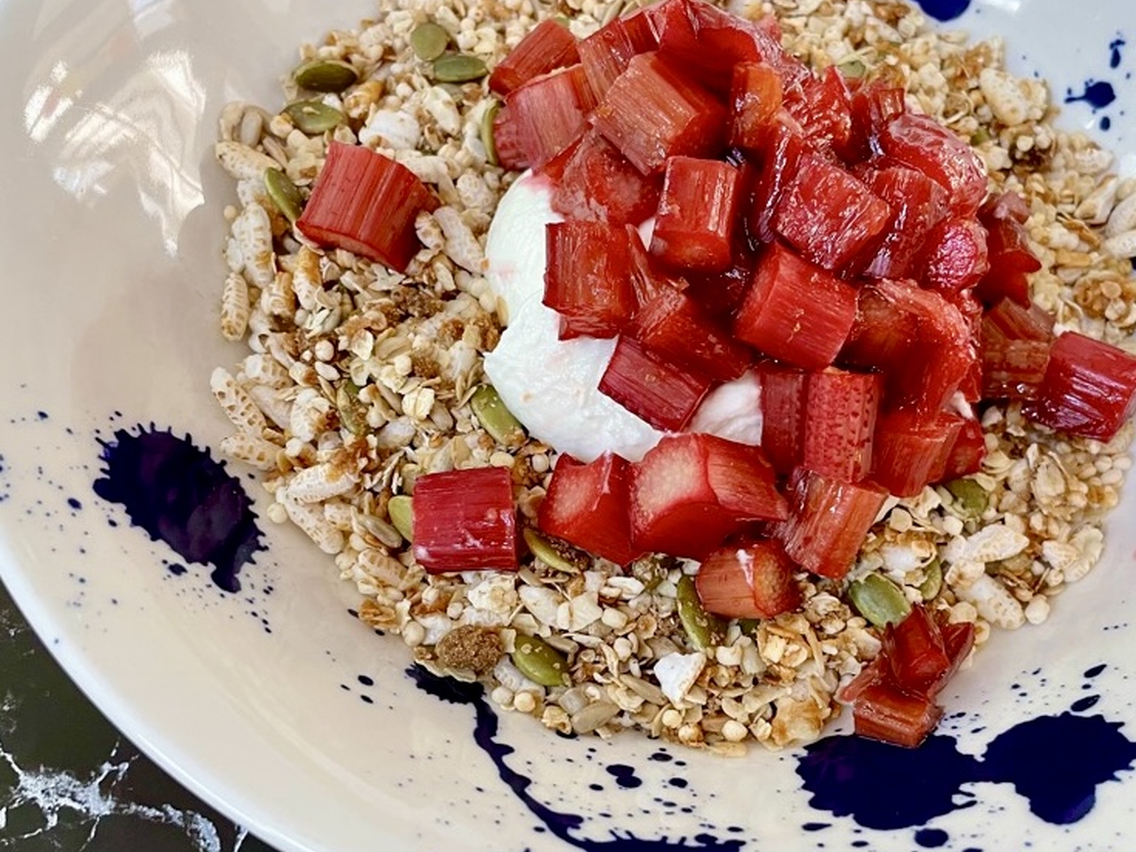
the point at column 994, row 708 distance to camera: 0.298 meters
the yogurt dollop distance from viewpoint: 0.310 meters
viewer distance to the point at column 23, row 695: 0.323 meters
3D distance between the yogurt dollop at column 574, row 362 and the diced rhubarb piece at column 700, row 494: 0.036 meters
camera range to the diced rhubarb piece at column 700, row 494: 0.293 meters
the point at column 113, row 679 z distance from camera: 0.265 meters
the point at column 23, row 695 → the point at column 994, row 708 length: 0.178 meters
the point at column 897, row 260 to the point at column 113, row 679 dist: 0.148 meters
